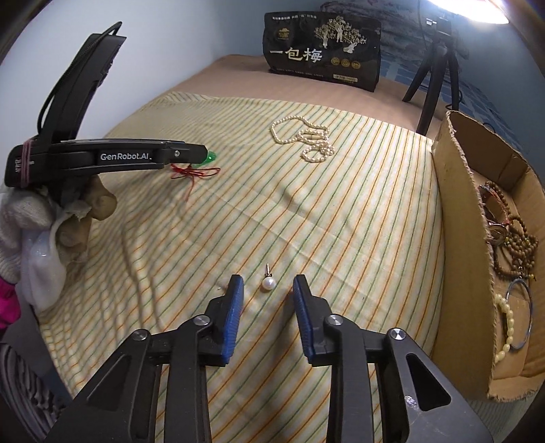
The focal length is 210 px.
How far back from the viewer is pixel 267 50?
1.060 feet

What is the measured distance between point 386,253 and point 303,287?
73 millimetres

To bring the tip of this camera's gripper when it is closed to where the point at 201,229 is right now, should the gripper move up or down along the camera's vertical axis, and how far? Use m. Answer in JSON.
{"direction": "up", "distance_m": 0.034}

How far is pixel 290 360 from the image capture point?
4.16 inches

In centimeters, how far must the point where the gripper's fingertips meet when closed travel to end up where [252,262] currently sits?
2.2

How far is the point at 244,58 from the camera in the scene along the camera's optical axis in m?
0.450

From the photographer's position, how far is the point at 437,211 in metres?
0.143

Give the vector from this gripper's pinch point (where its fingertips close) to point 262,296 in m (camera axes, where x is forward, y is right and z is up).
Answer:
(0.000, -0.005, -0.008)

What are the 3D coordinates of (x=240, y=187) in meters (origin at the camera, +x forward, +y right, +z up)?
(0.182, -0.024, 0.034)

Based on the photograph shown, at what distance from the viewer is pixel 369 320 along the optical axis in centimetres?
11.1

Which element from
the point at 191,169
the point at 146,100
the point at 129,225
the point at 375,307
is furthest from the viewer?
the point at 146,100

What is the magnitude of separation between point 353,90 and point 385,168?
21.9 cm

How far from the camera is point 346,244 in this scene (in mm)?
141

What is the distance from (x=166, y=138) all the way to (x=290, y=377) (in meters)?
0.303

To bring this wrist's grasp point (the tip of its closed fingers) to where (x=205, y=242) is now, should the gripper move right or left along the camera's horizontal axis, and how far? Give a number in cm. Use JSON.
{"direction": "left", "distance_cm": 4.9}

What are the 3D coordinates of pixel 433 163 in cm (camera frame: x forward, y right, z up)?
(17.5, 18.7, 7.2)

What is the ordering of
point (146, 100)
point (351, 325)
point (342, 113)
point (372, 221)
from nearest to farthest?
point (351, 325) → point (372, 221) → point (342, 113) → point (146, 100)

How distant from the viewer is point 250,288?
13.3cm

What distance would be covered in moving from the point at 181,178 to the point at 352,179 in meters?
0.167

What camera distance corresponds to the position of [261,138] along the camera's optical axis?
0.220 meters

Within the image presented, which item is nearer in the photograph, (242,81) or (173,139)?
(173,139)

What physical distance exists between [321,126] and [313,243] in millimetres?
151

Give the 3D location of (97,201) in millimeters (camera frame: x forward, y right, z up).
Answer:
(122, -132, 19)

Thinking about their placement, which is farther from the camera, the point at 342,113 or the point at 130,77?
the point at 130,77

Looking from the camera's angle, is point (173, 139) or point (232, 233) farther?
point (173, 139)

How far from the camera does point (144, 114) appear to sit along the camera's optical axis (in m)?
0.320
